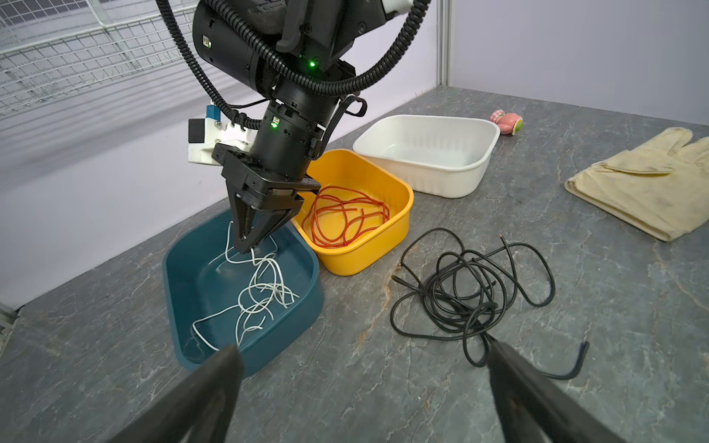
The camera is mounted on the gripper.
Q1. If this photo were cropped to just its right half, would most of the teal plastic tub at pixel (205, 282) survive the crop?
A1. No

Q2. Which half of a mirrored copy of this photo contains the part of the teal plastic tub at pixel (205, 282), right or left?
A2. Right

